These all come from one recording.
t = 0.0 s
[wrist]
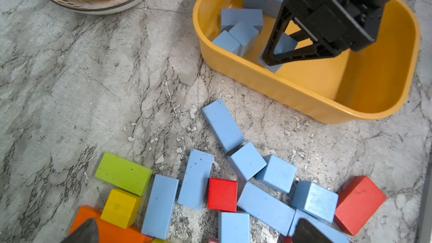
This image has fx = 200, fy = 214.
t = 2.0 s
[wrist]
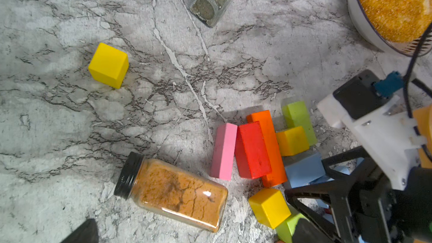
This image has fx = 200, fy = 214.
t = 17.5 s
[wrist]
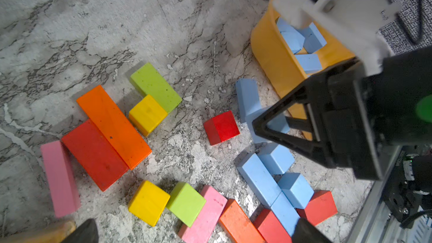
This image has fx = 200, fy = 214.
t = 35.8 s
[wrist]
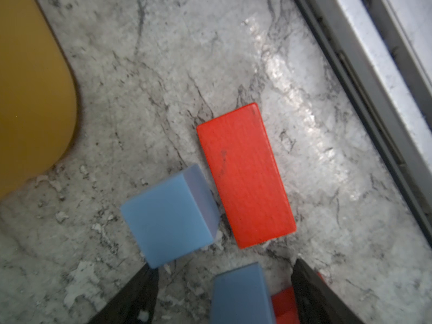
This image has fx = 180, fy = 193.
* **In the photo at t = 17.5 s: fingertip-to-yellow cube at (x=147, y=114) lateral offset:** 4.5 centimeters left.
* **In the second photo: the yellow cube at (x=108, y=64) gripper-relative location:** 8.4 centimeters left, 4.0 centimeters up and 13.8 centimeters forward.
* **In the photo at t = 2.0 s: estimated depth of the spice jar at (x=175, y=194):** 18.3 centimeters.
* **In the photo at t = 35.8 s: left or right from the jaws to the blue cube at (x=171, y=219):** Left.
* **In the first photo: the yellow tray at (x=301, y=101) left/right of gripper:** Right.
